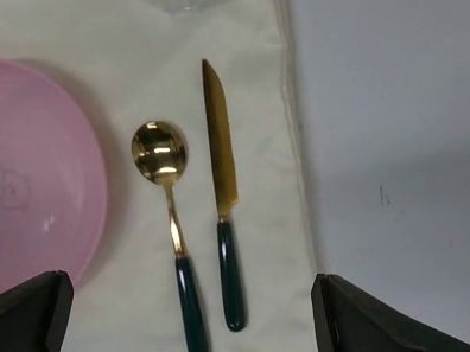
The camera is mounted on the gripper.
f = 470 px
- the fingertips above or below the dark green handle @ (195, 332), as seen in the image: Above.
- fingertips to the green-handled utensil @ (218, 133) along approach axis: 7.2 inches.
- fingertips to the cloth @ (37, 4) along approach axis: 10.9 inches.
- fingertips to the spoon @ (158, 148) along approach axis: 7.0 inches.
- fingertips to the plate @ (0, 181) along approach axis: 7.5 inches.
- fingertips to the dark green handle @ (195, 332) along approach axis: 3.2 inches.
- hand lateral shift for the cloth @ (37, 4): Left: 5.0 inches.
